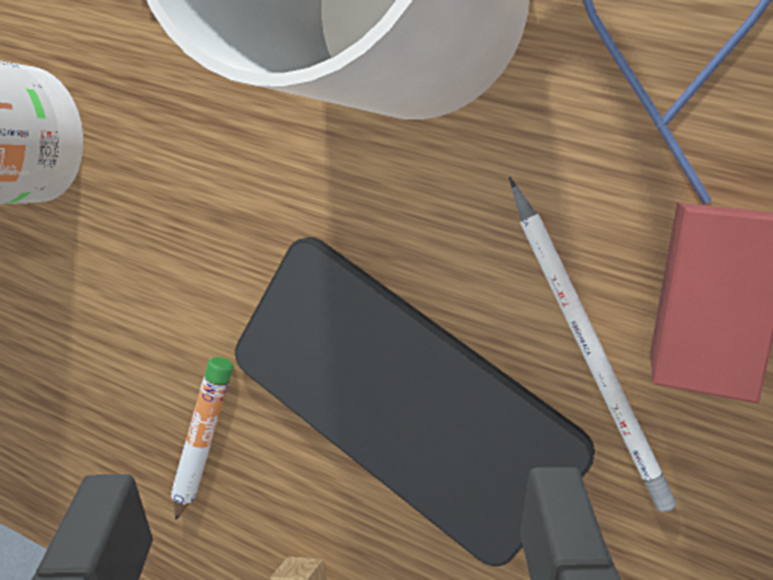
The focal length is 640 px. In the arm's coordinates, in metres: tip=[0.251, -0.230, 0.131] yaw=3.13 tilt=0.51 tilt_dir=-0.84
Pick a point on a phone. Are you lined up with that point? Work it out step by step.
Phone: at (405, 399)
Spot straight below the gripper: (498, 319)
Gap right in the image ≈ -0.039 m
Gap up in the image ≈ -0.036 m
Image right, in the arm's axes = (cos(yaw), sin(yaw)) = (cos(3.13), sin(3.13)) = (-1.000, 0.012)
Image up, in the arm's axes = (-sin(yaw), cos(yaw)) = (-0.012, -1.000)
Move = gap right * image right + gap up * image up = -0.039 * (-1.000, 0.012) + (-0.036) * (-0.012, -1.000) = (0.039, 0.036) m
New position = tip + move = (0.251, -0.230) + (0.039, 0.036) = (0.290, -0.194) m
Length of the move = sqrt(0.039^2 + 0.036^2) = 0.053 m
Lined up (within 0.02 m)? 0.053 >= 0.02, so no
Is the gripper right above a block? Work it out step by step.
Block: at (716, 302)
Spot straight below the gripper: (498, 319)
Gap right in the image ≈ 0.076 m
Gap up in the image ≈ 0.019 m
Image right, in the arm's axes = (cos(yaw), sin(yaw)) = (cos(3.13), sin(3.13)) = (-1.000, 0.012)
Image up, in the arm's axes = (-sin(yaw), cos(yaw)) = (-0.012, -1.000)
Move = gap right * image right + gap up * image up = 0.076 * (-1.000, 0.012) + 0.019 * (-0.012, -1.000) = (-0.076, -0.018) m
New position = tip + move = (0.251, -0.230) + (-0.076, -0.018) = (0.175, -0.248) m
Length of the move = sqrt((-0.076)^2 + (-0.018)^2) = 0.078 m
Lined up (within 0.02 m)? 0.078 >= 0.02, so no
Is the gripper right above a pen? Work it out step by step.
Pen: at (594, 354)
Spot straight below the gripper: (498, 319)
Gap right in the image ≈ 0.038 m
Gap up in the image ≈ -0.010 m
Image right, in the arm's axes = (cos(yaw), sin(yaw)) = (cos(3.13), sin(3.13)) = (-1.000, 0.012)
Image up, in the arm's axes = (-sin(yaw), cos(yaw)) = (-0.012, -1.000)
Move = gap right * image right + gap up * image up = 0.038 * (-1.000, 0.012) + (-0.010) * (-0.012, -1.000) = (-0.038, 0.010) m
New position = tip + move = (0.251, -0.230) + (-0.038, 0.010) = (0.213, -0.220) m
Length of the move = sqrt((-0.038)^2 + 0.010^2) = 0.039 m
Lined up (within 0.02 m)? 0.039 >= 0.02, so no
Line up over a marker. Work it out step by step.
Marker: at (201, 432)
Spot straight below the gripper: (498, 319)
Gap right in the image ≈ -0.144 m
Gap up in the image ≈ -0.065 m
Image right, in the arm's axes = (cos(yaw), sin(yaw)) = (cos(3.13), sin(3.13)) = (-1.000, 0.012)
Image up, in the arm's axes = (-sin(yaw), cos(yaw)) = (-0.012, -1.000)
Move = gap right * image right + gap up * image up = -0.144 * (-1.000, 0.012) + (-0.065) * (-0.012, -1.000) = (0.145, 0.063) m
New position = tip + move = (0.251, -0.230) + (0.145, 0.063) = (0.396, -0.167) m
Length of the move = sqrt(0.145^2 + 0.063^2) = 0.158 m
Lined up to begin with (within 0.02 m)? 0.158 >= 0.02, so no
